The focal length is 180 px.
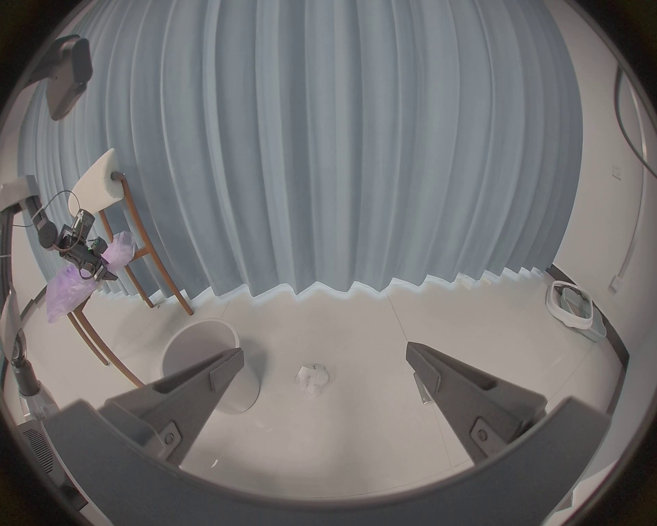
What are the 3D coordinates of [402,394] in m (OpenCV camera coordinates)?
(0.232, 0.398, 0.444)

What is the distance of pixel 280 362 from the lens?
562mm

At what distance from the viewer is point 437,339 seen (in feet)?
1.909

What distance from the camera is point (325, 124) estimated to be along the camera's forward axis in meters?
0.473

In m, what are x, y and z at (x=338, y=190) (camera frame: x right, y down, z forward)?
(0.039, -0.247, 0.572)

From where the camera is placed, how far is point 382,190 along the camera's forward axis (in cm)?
57.7

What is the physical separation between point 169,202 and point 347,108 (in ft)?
2.519

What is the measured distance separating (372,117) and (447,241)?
577 millimetres

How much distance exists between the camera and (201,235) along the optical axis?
25.41 inches

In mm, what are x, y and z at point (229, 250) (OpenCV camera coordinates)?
(-452, -64, 753)

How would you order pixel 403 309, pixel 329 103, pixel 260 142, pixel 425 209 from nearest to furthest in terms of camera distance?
pixel 329 103 < pixel 260 142 < pixel 425 209 < pixel 403 309

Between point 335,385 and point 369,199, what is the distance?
2.081 feet

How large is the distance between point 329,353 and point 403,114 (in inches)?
32.35

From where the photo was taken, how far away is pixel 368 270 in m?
0.770

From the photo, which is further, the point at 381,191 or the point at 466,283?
the point at 466,283

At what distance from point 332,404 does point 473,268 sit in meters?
0.898

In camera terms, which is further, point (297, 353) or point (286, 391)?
point (297, 353)

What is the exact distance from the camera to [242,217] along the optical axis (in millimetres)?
626

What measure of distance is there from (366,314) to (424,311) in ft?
0.843

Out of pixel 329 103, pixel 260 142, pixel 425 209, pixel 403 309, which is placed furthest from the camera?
pixel 403 309

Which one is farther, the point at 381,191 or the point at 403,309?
the point at 403,309

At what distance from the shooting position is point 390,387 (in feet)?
1.536

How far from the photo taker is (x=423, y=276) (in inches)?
30.93
